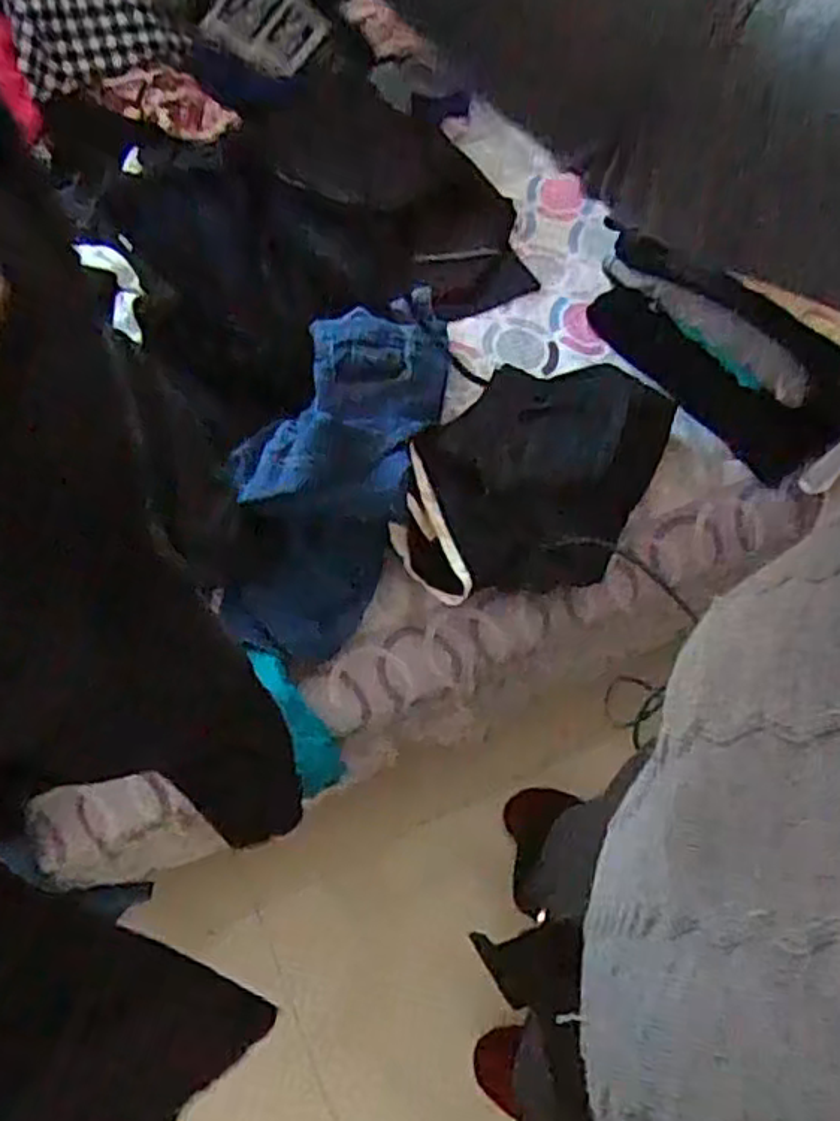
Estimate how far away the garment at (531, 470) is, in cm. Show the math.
Opposite edges: (408, 447), (666, 447)
Real span: about 29.9 cm
Span in pixels = 666 - 408 = 258 px
Focal length: about 870 px
Distance = focal length * real span / span in pixels = 870 * 29.9 / 258 = 100.8 cm
